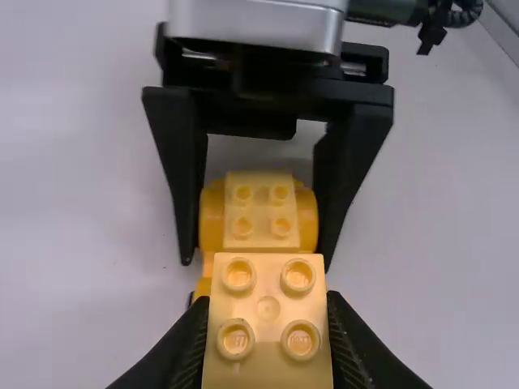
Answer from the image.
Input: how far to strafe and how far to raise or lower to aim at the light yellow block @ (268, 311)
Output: Move 0.0 cm to the left and 1.0 cm up to align with the light yellow block @ (268, 311).
